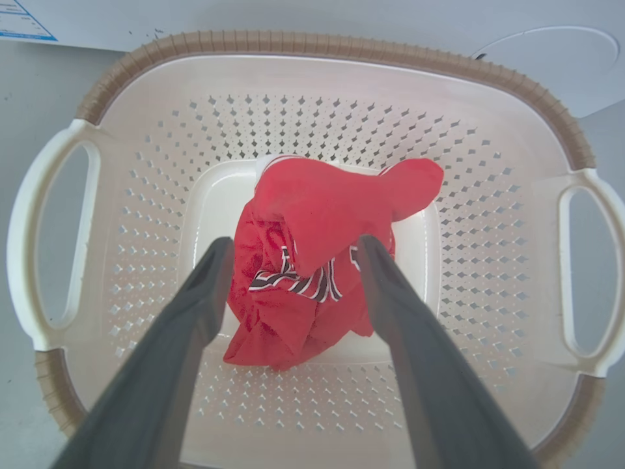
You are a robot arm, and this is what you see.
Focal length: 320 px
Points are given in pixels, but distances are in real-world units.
The spot at pixel <310, 378> and the spot at pixel <127, 212> sit about 190 mm from each other.
In camera coordinates, the spot at pixel <127, 212> has a depth of 219 mm.
In this image, the depth of the spot at pixel <420, 37> is roughly 243 mm.
The scene depth at the spot at pixel <310, 378> is 265 mm.
The estimated distance from the spot at pixel <350, 20> to the spot at pixel <103, 164> is 200 mm.
From the viewpoint of this photo, the spot at pixel <68, 73> is 319 mm away.
Measured from the camera, the farther of the spot at pixel <103, 164> and the spot at pixel <350, 20> is the spot at pixel <350, 20>.
